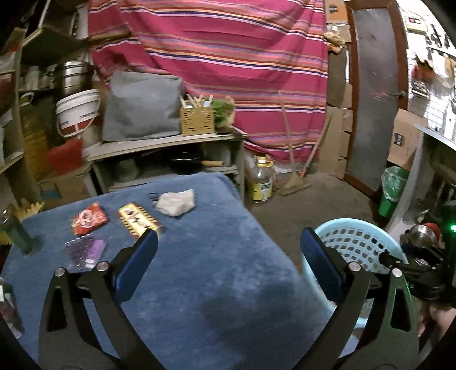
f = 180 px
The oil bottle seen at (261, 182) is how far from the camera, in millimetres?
about 1162 millimetres

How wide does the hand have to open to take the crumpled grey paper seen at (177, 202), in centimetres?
about 8.7 centimetres

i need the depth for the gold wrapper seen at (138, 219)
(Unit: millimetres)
about 319 millimetres

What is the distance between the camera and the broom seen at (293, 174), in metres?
about 1.394 metres

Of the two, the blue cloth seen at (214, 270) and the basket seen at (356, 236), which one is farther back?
the basket

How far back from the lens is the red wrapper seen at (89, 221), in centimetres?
about 30.1 centimetres

